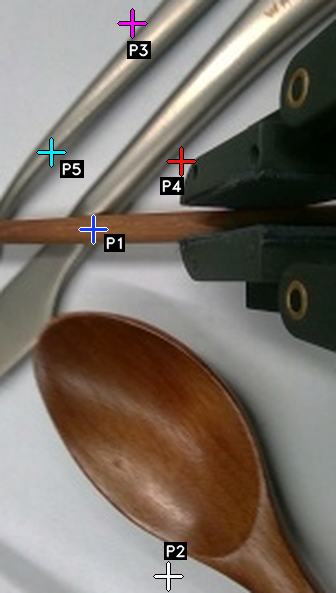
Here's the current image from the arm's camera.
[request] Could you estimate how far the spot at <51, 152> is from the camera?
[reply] 14.1 cm
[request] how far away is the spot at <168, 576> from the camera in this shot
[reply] 12.3 cm
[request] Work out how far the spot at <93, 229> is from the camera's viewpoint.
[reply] 12.4 cm
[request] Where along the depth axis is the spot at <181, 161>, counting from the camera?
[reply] 12.6 cm
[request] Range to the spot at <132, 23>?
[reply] 13.6 cm
